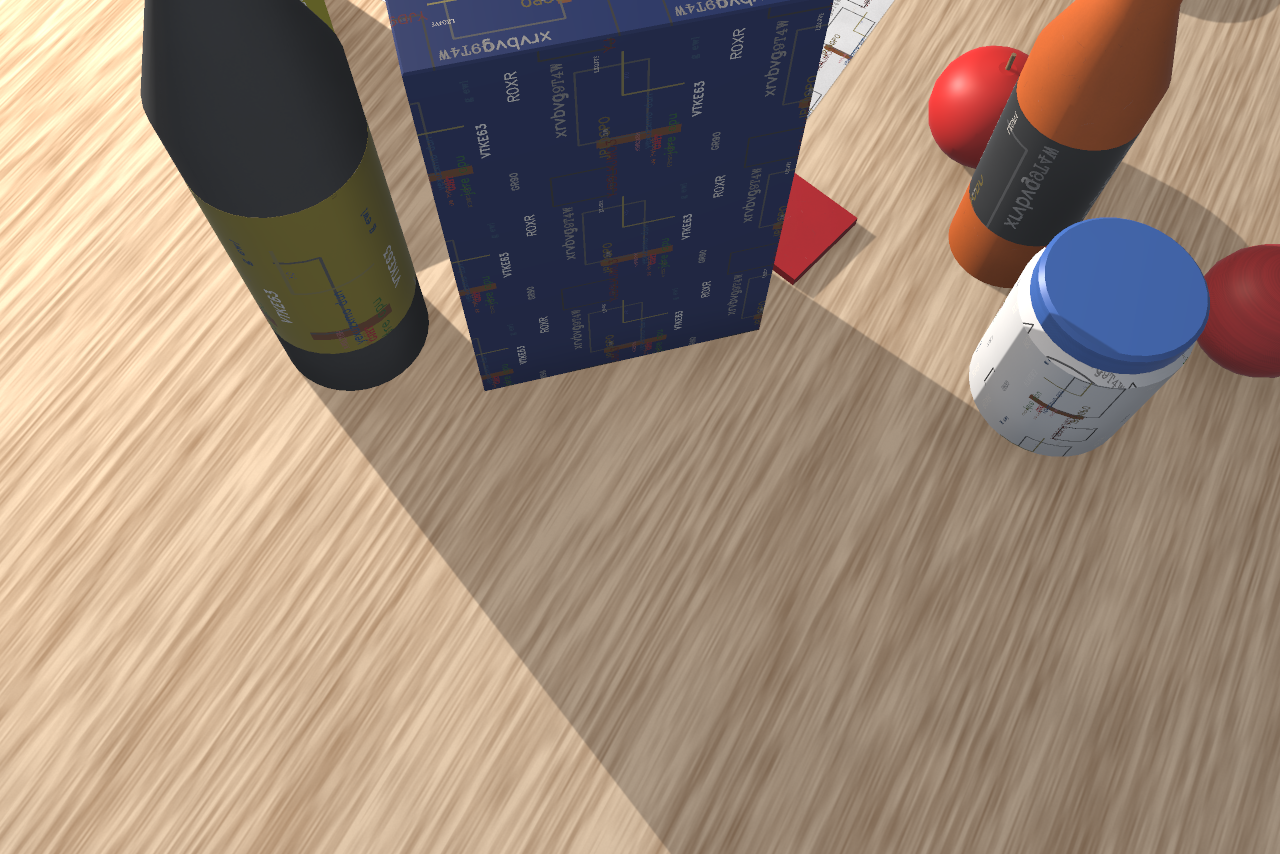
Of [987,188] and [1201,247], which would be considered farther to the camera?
[1201,247]

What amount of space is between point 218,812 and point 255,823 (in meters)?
0.017

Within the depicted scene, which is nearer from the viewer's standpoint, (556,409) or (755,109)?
(755,109)

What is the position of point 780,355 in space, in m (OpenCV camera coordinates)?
(0.074, -0.038, 0.568)

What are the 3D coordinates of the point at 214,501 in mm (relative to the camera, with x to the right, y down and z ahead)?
(-209, 37, 530)

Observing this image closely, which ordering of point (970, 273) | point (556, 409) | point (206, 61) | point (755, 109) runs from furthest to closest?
1. point (970, 273)
2. point (556, 409)
3. point (755, 109)
4. point (206, 61)

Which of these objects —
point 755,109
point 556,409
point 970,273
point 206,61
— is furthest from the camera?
point 970,273

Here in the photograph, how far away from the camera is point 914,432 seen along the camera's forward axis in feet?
1.805

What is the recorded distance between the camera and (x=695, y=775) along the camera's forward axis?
479 millimetres

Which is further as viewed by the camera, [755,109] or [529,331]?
[529,331]

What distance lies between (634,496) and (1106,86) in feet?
0.913

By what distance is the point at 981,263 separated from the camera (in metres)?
0.577

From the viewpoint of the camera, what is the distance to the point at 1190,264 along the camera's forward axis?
474 millimetres

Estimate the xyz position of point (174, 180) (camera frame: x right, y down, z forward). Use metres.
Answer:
(-0.263, -0.139, 0.610)

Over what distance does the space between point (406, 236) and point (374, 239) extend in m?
0.131

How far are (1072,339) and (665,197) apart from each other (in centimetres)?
18.4

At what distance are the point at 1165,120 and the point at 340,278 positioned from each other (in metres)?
0.486

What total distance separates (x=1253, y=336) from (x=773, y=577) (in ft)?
0.856

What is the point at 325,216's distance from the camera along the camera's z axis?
1.414 ft

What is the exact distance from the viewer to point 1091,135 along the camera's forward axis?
1.555 feet

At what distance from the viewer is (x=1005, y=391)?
0.518m

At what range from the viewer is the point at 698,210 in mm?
460

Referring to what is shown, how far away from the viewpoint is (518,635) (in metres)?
0.504
